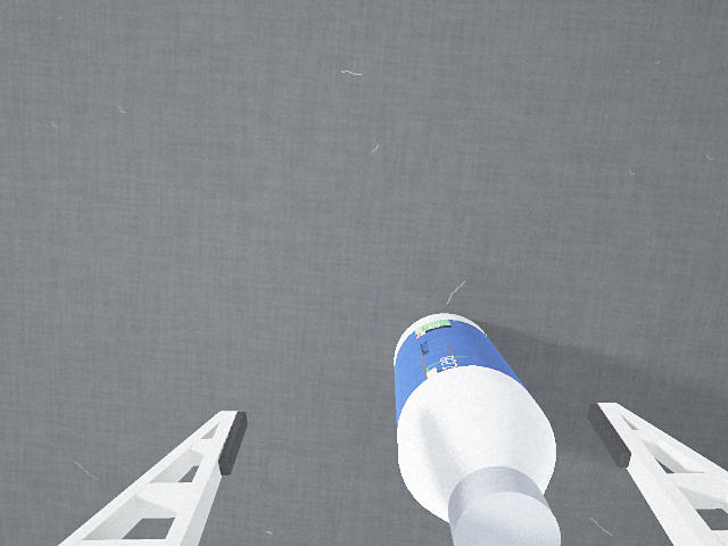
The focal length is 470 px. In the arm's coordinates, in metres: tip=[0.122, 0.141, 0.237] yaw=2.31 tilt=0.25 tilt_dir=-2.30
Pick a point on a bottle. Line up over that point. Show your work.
Bottle: pixel (472, 437)
Where the gripper would land: (400, 302)
Error right in the picture ≈ 0.020 m
Error up in the picture ≈ -0.020 m
Picture right, in the arm's axes = (cos(yaw), sin(yaw)) = (cos(2.31), sin(2.31)) = (-0.674, 0.739)
Picture up, in the arm's axes = (-sin(yaw), cos(yaw)) = (-0.739, -0.674)
Move = error right × picture right + error up × picture up = 0.020 × (-0.674, 0.739) + (-0.020) × (-0.739, -0.674) = (0.001, 0.028) m
New position = tip + move = (0.122, 0.141) + (0.001, 0.028) = (0.123, 0.169) m
Distance to move = √(0.001² + 0.028²) = 0.028 m
Lined up before the move (within 0.02 m)? 0.028 ≥ 0.02, so no
